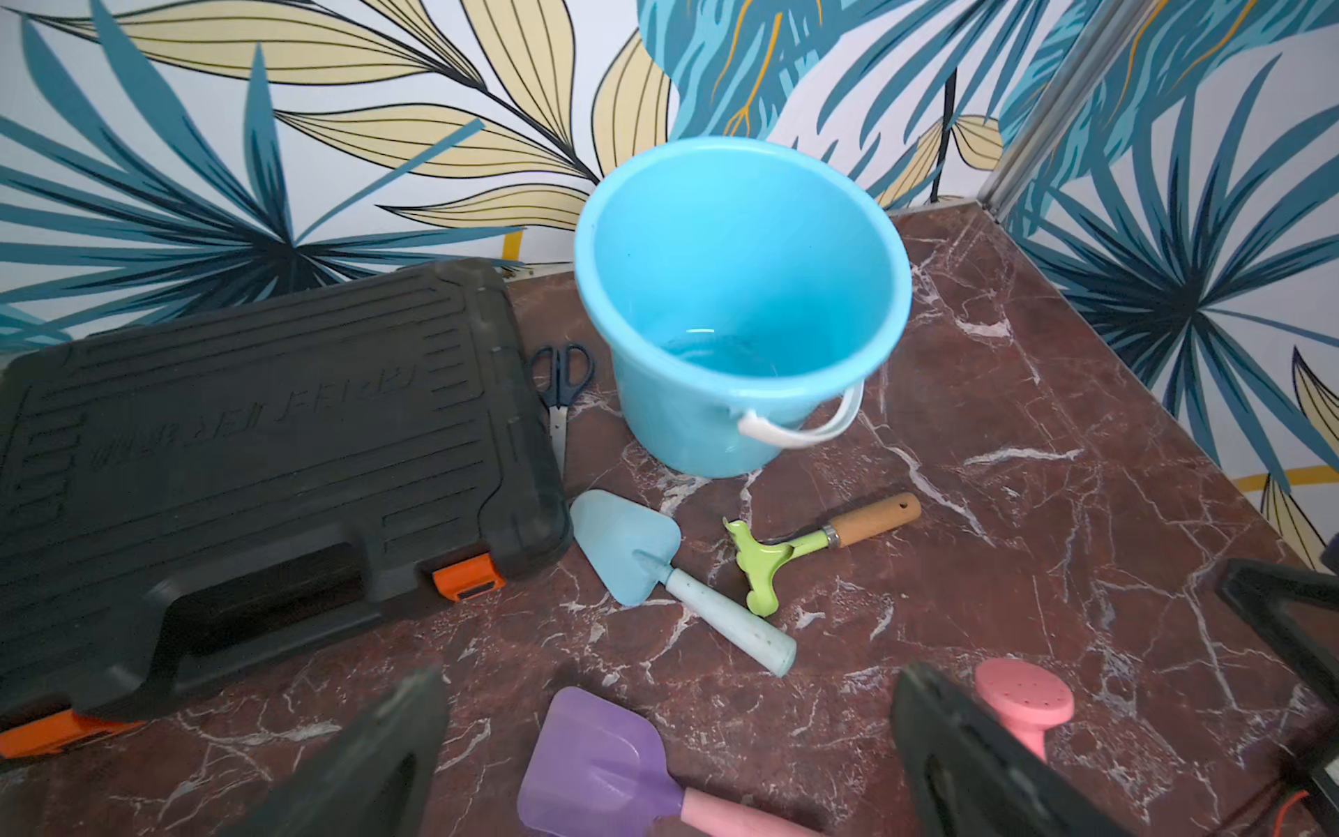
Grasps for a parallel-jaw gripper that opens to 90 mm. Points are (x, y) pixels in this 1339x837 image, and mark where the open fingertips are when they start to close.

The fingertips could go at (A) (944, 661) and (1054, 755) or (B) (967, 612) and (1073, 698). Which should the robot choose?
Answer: A

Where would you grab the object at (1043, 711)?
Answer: [[985, 640], [1027, 762]]

